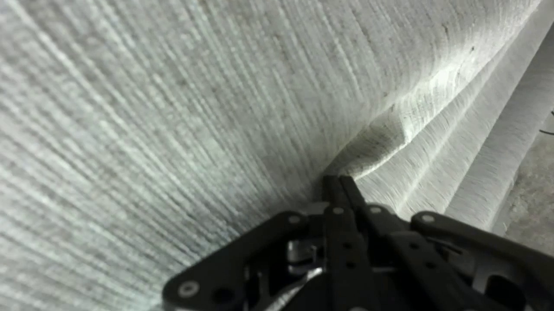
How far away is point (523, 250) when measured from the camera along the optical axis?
4.01 inches

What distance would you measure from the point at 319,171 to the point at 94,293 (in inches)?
4.13

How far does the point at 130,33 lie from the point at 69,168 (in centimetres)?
4.1

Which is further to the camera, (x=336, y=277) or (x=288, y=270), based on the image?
(x=288, y=270)

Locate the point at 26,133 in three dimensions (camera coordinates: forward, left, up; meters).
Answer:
(0.080, 0.063, 0.006)

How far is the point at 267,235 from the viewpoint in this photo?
0.110 meters

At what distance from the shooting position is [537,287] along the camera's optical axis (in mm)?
90

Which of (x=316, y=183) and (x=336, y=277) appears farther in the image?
(x=316, y=183)

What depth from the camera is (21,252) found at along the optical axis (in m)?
0.088

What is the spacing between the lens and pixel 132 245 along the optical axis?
0.107 m

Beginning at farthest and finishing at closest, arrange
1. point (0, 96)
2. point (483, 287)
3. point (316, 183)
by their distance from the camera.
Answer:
point (316, 183)
point (483, 287)
point (0, 96)

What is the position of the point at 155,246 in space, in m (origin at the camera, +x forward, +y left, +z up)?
(0.112, 0.044, -0.032)

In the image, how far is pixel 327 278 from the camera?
85 mm

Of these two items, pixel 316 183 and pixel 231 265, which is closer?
pixel 231 265

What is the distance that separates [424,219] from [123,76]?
0.113 meters

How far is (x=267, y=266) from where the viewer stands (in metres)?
0.110

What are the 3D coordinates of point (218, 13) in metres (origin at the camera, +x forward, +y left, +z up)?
(0.098, 0.019, 0.045)

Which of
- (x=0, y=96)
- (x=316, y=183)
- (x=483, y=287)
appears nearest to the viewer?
(x=0, y=96)

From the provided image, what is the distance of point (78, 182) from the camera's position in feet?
0.297

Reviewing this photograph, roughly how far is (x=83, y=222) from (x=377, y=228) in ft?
0.316

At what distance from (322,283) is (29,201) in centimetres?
8.3

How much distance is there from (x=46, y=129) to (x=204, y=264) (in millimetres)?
56

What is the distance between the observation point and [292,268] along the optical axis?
12.4 centimetres
